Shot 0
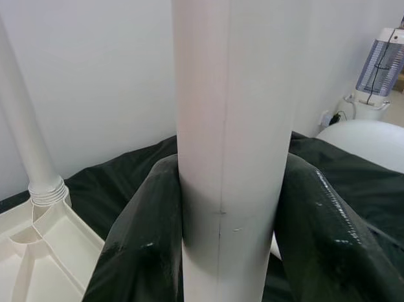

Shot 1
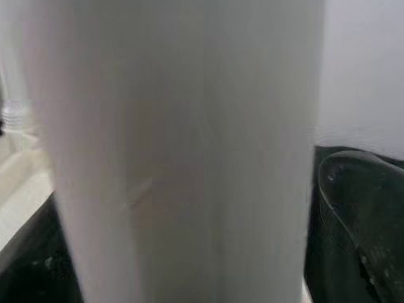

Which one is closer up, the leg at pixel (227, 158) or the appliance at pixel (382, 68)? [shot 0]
the leg
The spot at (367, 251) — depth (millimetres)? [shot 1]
74 millimeters
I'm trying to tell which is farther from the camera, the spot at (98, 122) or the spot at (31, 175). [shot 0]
the spot at (98, 122)
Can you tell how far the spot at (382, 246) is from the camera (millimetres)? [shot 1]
68 millimeters
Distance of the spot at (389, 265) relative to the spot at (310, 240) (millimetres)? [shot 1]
18 millimeters
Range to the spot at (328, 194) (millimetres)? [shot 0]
66 millimeters
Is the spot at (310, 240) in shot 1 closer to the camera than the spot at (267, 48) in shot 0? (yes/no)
no
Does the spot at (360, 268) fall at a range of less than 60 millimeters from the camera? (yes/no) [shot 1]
no
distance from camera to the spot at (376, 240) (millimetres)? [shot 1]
68 millimeters
